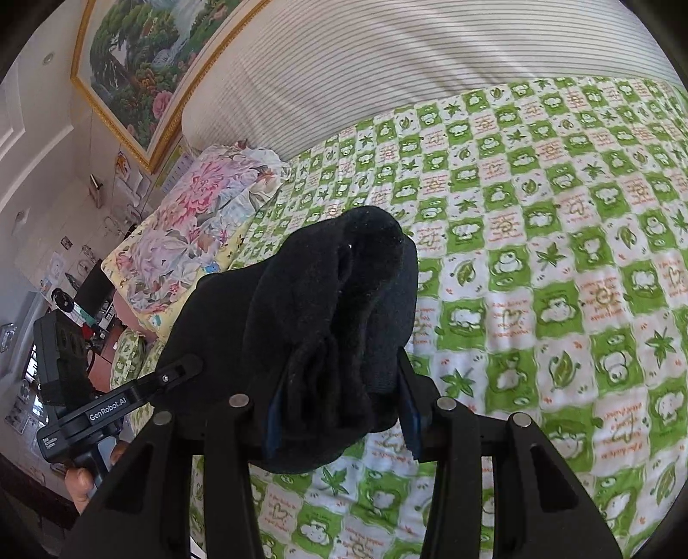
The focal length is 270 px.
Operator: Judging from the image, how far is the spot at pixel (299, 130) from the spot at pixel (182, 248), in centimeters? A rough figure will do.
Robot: It's about 35 centimeters.
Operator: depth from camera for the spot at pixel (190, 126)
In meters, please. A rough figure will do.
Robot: It's roughly 0.56 meters from the lens.
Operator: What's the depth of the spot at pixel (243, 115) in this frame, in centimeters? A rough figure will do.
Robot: 49 centimeters from the camera.
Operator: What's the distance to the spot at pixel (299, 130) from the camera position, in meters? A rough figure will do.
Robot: Its depth is about 0.49 meters.
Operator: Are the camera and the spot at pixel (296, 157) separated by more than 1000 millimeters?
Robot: No
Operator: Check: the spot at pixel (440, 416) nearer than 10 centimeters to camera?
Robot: Yes
